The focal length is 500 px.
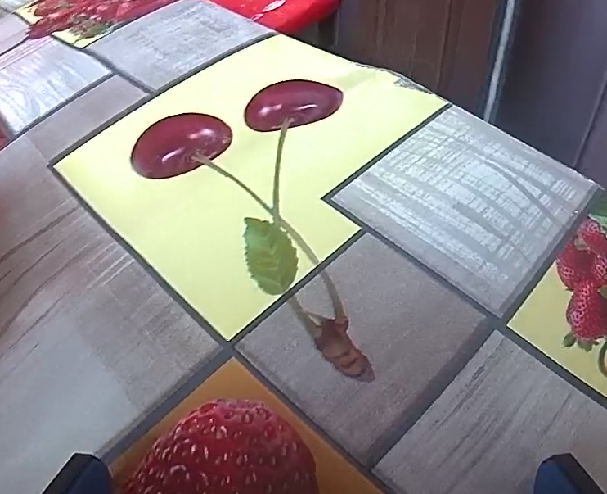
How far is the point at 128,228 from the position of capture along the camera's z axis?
0.162 meters

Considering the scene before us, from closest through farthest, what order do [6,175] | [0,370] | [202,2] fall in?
[0,370] → [6,175] → [202,2]

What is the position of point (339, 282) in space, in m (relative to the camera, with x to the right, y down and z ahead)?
(0.010, 0.010, 0.141)

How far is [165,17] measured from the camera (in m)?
0.262

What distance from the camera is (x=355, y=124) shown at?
0.185 m

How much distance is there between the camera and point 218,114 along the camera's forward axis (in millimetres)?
199

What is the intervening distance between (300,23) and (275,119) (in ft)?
1.268

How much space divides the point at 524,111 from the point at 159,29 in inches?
12.88

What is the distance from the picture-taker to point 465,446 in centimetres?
10.8

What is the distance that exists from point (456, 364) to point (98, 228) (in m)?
0.123

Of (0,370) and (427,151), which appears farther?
(427,151)

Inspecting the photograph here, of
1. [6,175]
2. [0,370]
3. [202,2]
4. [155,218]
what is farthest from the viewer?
[202,2]

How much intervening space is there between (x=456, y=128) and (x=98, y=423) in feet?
0.511

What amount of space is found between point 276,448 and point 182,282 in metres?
0.058

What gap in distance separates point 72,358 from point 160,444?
3.9cm

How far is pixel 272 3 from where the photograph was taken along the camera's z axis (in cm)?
52.9

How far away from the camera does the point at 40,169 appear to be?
7.39 inches

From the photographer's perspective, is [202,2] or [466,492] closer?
[466,492]

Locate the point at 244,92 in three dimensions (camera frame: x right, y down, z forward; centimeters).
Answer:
(-2.5, -6.6, 20.7)

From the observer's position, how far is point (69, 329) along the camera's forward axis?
0.448 ft

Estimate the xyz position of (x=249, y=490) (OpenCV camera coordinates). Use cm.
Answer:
(-1.3, 5.4, 10.4)

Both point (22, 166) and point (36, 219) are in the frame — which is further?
point (22, 166)

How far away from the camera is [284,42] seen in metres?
0.234
